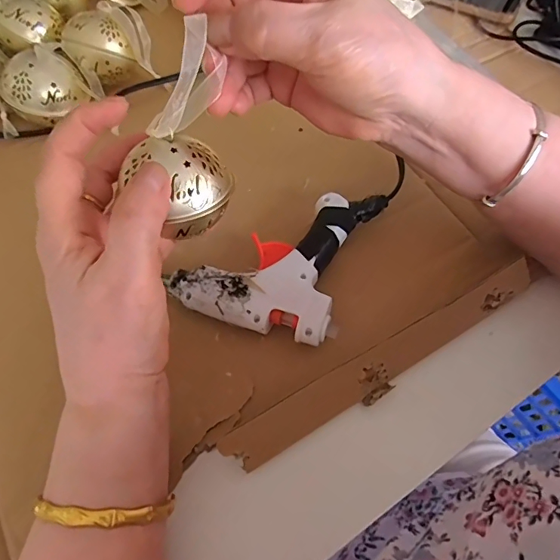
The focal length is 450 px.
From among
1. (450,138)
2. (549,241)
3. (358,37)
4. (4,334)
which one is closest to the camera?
(358,37)

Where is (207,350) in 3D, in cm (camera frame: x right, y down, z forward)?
(-4.6, 4.5, 28.9)

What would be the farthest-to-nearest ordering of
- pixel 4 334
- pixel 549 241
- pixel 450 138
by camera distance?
1. pixel 4 334
2. pixel 549 241
3. pixel 450 138

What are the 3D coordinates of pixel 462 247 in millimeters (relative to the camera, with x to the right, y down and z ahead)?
(130, -24, 322)

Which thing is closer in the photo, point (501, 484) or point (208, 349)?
point (501, 484)

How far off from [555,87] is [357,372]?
1.077 feet

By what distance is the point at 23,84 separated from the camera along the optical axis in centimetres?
32.5

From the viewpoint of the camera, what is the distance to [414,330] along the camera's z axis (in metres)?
0.272

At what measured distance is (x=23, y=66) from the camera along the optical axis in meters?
0.322

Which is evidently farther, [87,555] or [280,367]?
[280,367]

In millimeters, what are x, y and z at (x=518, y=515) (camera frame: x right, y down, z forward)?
(113, 112, 216)

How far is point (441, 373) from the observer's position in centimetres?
29.7

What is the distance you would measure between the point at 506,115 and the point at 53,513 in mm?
281

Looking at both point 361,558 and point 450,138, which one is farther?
point 361,558

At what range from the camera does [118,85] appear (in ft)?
1.224

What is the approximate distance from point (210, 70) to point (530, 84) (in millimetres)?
336

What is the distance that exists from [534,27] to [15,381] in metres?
0.533

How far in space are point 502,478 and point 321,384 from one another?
107mm

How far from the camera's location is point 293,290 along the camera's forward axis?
10.99 inches

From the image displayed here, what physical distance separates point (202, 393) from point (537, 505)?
183 mm

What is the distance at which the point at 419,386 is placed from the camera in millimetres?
296

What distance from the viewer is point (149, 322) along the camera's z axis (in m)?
0.199

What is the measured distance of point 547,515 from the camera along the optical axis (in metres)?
0.202
